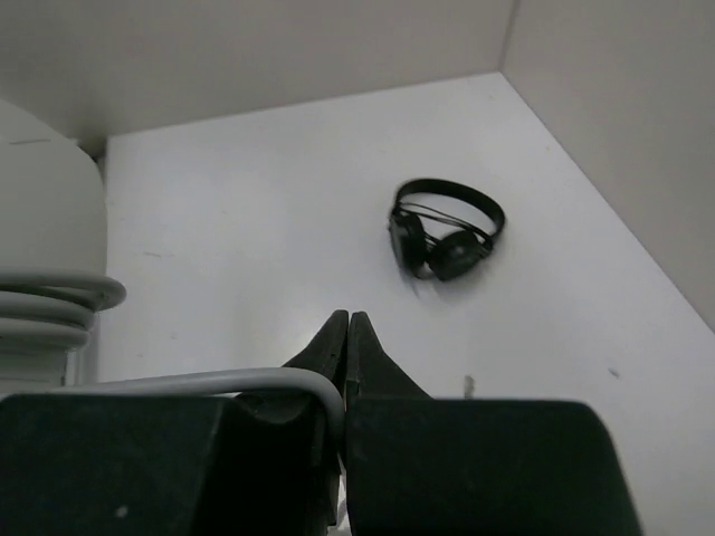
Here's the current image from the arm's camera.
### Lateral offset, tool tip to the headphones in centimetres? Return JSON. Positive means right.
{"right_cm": 10.0}

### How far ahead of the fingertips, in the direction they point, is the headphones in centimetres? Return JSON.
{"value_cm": 25.2}

